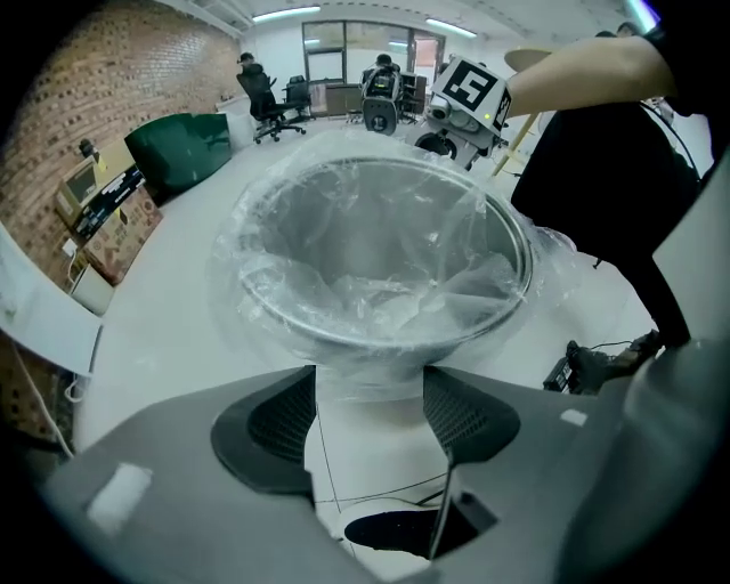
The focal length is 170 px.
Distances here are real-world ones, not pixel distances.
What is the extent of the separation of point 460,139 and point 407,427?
483mm

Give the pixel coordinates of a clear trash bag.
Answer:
(376, 302)

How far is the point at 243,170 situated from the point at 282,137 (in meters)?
1.407

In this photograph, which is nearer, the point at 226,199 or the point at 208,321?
the point at 208,321

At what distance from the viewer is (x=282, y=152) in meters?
1.273

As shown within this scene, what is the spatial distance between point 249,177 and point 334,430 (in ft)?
4.757

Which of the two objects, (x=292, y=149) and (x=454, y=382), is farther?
(x=292, y=149)

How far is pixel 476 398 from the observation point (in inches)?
1.99

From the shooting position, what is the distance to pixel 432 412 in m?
0.076

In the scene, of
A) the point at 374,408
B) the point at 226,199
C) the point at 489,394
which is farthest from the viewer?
the point at 226,199

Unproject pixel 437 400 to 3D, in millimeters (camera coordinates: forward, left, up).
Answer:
(73, -35, -57)

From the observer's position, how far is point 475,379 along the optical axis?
0.064 meters

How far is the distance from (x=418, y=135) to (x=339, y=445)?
0.542m

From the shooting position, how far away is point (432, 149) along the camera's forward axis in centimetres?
21.1

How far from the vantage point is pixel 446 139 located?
18.2 centimetres

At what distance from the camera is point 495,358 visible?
0.344 m

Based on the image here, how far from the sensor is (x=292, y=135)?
1.867 meters

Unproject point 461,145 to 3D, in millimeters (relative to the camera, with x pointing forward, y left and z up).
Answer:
(170, -123, 184)
